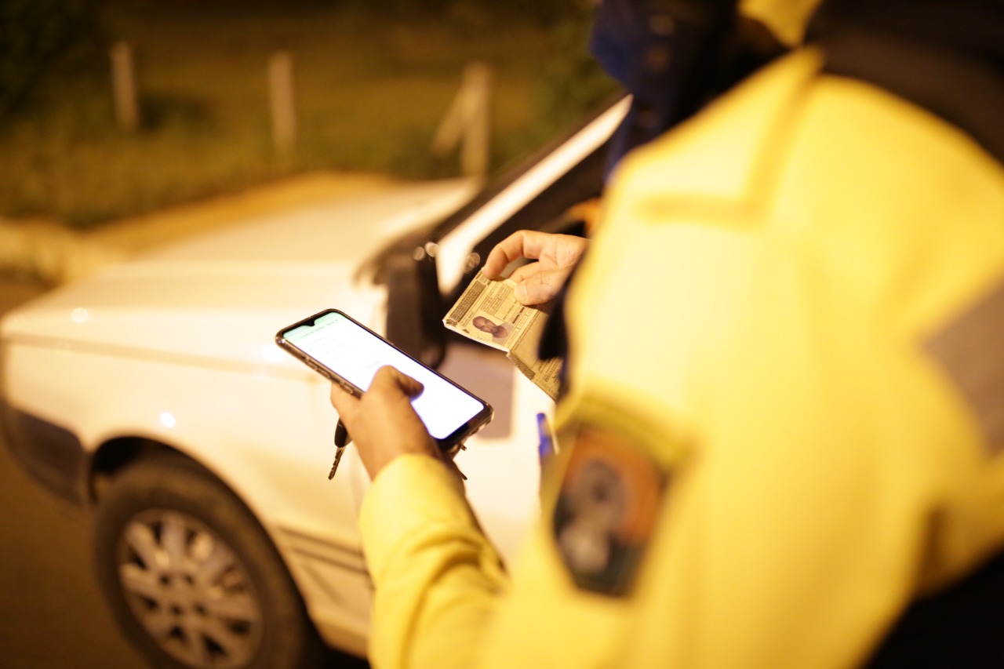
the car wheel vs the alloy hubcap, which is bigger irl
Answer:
The car wheel
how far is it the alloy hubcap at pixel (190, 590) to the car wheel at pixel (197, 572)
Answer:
About 0.05 m
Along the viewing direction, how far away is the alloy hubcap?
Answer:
About 2.57 m
